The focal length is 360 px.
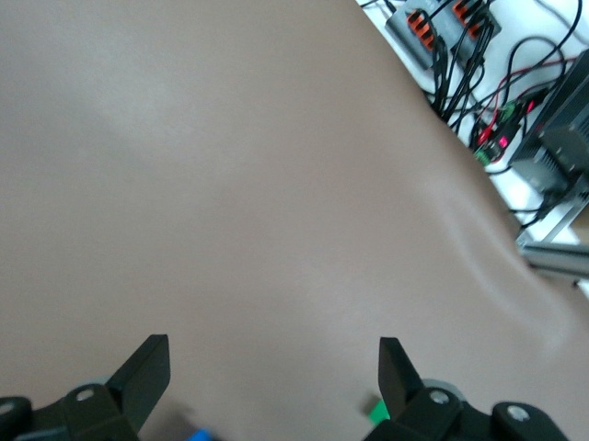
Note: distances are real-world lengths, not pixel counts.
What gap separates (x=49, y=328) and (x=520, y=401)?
0.712 meters

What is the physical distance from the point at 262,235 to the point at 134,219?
167 millimetres

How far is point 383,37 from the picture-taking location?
51.8 centimetres

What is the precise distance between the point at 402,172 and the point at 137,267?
0.393m

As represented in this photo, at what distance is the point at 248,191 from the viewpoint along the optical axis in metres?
0.484

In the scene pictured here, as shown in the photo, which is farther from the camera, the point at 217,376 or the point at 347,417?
the point at 347,417

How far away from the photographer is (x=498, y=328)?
1.873 feet

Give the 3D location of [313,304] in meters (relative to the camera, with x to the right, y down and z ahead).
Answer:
(0.023, 0.114, 0.507)

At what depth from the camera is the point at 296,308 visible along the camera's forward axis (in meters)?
0.502

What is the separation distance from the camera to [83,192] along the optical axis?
0.445 metres

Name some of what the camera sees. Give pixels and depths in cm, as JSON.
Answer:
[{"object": "green cube", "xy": [375, 410], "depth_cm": 53.3}]

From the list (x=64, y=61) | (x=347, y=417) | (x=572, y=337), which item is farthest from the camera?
(x=572, y=337)

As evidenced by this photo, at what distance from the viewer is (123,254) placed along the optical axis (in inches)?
17.96

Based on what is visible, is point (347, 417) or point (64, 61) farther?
point (347, 417)

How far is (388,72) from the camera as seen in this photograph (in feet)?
1.703

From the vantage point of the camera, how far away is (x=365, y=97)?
514mm

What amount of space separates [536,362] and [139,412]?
66.7cm

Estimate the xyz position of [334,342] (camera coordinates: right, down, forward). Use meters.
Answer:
(0.054, 0.171, 0.515)
